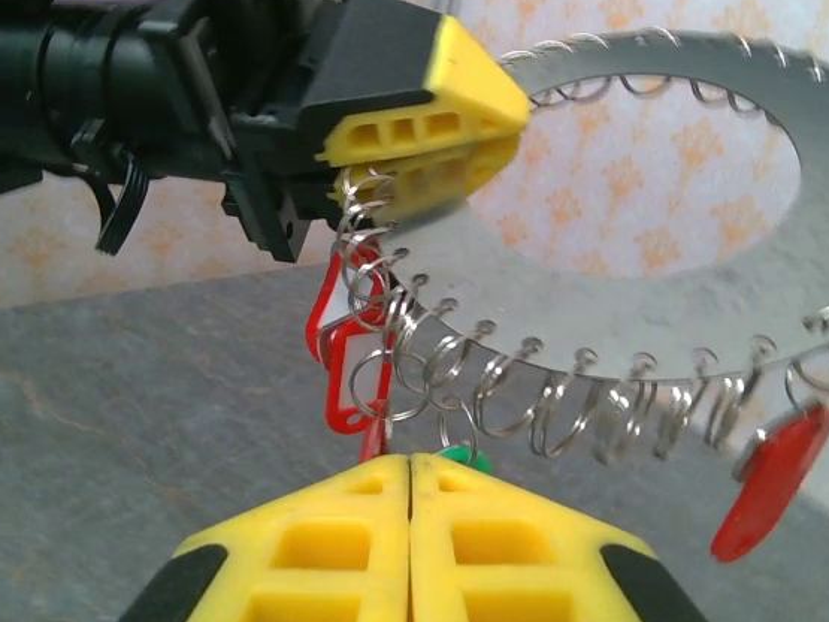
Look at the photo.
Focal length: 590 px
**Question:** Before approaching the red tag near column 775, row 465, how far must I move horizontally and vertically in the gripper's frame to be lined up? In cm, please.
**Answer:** 8.1 to the right and 2.5 down

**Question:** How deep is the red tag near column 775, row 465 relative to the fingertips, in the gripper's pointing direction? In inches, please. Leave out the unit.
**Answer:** 1.1

